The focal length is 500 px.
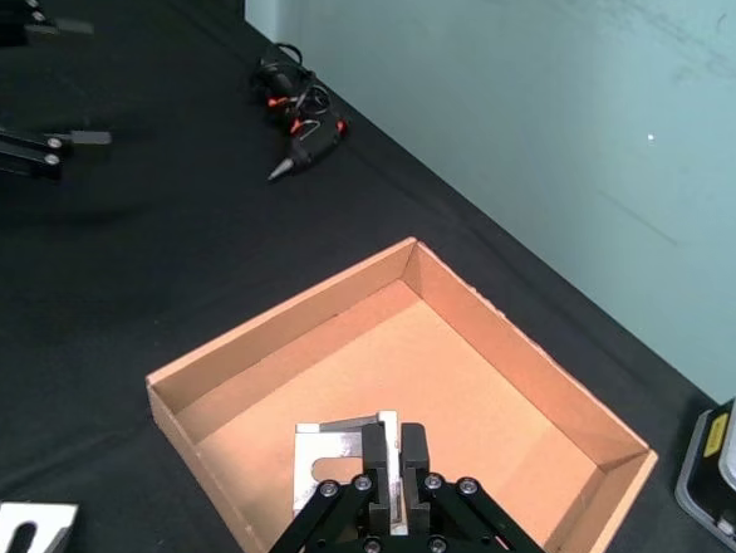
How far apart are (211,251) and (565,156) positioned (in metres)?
0.515

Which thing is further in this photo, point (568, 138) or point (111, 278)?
point (568, 138)

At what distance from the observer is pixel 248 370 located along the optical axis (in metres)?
0.294

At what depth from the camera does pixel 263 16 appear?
3.209 ft

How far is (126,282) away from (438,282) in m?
0.209

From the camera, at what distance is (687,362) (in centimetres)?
66.0

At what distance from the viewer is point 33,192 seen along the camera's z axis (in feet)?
1.114

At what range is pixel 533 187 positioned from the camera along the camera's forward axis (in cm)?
72.0

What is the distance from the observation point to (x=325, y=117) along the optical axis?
45.2cm

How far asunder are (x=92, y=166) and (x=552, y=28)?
0.554 m

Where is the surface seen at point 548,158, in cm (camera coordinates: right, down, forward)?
(24.9, -16.3, 68.7)

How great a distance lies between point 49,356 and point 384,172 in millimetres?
309

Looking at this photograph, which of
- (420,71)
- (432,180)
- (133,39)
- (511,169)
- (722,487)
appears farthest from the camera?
(420,71)

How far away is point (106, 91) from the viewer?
0.439 metres

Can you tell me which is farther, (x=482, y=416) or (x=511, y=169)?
(x=511, y=169)

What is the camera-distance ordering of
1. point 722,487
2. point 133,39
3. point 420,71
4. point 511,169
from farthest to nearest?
1. point 420,71
2. point 511,169
3. point 133,39
4. point 722,487

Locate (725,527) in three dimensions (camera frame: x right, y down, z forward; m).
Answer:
(0.208, 0.146, 0.294)

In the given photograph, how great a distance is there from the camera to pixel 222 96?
1.580 ft

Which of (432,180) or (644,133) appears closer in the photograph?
(432,180)

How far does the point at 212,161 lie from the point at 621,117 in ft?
1.590

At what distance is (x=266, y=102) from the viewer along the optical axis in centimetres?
49.3

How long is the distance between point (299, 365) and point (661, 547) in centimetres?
23.8

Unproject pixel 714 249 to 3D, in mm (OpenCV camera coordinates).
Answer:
(404, -32, 583)
